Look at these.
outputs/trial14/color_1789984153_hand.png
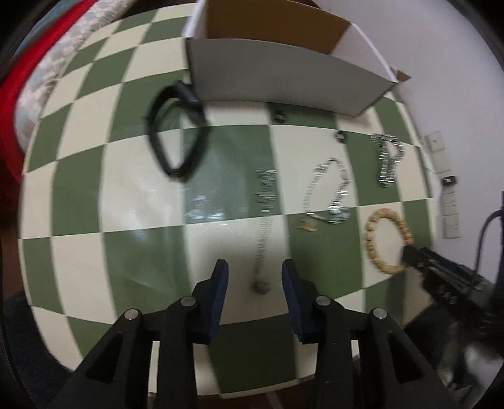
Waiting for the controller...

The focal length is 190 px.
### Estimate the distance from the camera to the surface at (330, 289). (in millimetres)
About 148 millimetres.

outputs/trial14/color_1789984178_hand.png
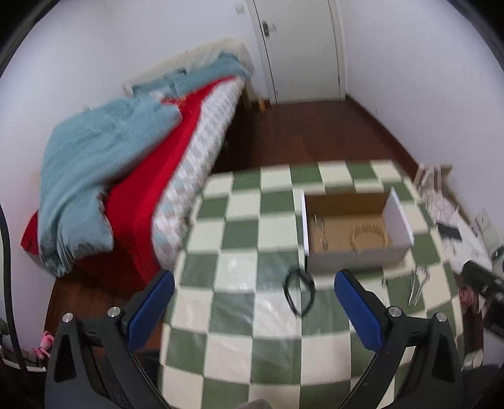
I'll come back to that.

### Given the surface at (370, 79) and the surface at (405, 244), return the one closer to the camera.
The surface at (405, 244).

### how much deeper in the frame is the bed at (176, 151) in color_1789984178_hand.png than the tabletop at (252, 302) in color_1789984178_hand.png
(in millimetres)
About 326 millimetres.

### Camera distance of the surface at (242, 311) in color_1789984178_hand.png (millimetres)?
About 293 millimetres.

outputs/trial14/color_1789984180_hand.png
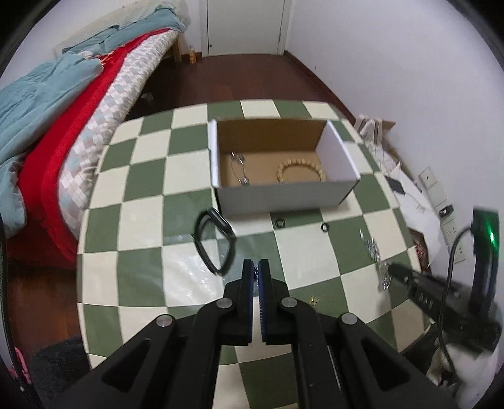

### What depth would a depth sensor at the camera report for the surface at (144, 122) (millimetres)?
About 352 millimetres.

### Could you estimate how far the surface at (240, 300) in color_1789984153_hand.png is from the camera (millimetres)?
About 133 millimetres.

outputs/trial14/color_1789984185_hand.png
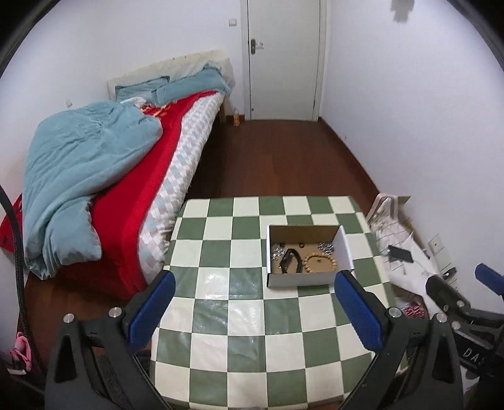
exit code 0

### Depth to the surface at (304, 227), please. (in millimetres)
About 442 millimetres.

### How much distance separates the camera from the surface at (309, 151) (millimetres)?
About 1702 millimetres.

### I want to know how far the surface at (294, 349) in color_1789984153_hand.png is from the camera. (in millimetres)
About 135 millimetres.

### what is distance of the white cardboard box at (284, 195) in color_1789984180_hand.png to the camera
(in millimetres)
About 231 millimetres.

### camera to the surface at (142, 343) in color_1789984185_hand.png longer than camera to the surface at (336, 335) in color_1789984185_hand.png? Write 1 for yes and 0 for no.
0

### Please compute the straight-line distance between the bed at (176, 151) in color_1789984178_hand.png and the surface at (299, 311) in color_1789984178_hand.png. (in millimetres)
About 621 millimetres.

